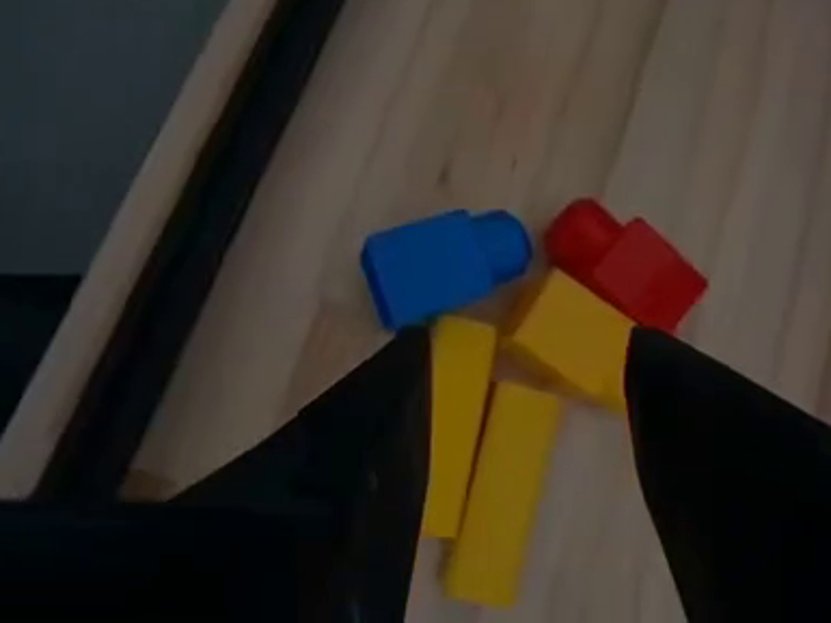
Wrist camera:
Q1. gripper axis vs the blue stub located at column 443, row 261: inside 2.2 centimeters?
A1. no

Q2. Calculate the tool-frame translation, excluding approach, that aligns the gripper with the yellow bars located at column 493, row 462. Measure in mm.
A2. left 4 millimeters; down 103 millimeters

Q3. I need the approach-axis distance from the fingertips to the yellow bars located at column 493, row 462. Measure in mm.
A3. about 110 millimeters

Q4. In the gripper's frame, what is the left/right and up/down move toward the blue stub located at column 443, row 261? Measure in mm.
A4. left 22 millimeters; down 34 millimeters

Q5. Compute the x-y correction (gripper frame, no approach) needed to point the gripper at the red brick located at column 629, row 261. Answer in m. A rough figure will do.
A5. right 0.05 meters; down 0.04 meters

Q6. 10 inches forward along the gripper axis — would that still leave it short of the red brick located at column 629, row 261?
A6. no

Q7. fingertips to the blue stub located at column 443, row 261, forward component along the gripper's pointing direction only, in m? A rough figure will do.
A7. about 0.13 meters

